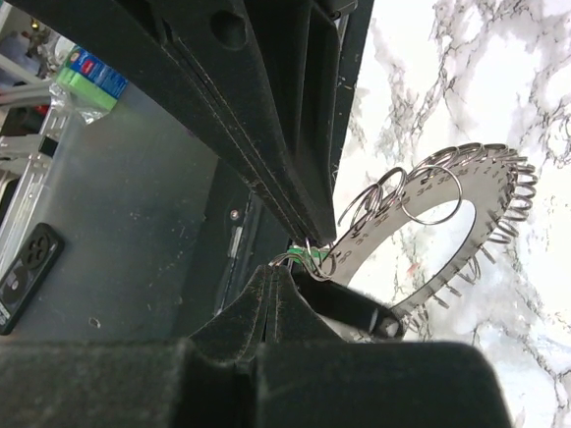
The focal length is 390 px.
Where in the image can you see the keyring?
(433, 197)

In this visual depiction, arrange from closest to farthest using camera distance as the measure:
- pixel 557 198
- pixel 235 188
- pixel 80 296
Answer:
pixel 557 198, pixel 235 188, pixel 80 296

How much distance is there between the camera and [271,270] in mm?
137

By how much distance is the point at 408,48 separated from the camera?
0.418 metres

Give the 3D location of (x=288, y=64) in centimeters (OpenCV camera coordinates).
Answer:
(0.1, -4.8, 12.4)

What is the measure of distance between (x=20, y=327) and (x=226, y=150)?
0.626m

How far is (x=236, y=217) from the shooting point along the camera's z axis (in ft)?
1.467

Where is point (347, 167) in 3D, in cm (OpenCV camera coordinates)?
(6.5, -4.9, 40.5)

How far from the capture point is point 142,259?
49.9 cm

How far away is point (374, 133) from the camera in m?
0.403

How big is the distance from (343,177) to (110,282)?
340mm

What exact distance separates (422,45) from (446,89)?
0.066 meters

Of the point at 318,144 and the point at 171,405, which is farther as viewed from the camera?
the point at 318,144

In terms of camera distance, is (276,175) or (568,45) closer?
(276,175)

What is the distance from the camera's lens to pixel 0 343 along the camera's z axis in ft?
1.916

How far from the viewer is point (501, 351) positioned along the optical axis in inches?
11.35

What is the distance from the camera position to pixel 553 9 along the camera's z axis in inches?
14.03

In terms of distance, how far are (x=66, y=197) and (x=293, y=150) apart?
621 mm
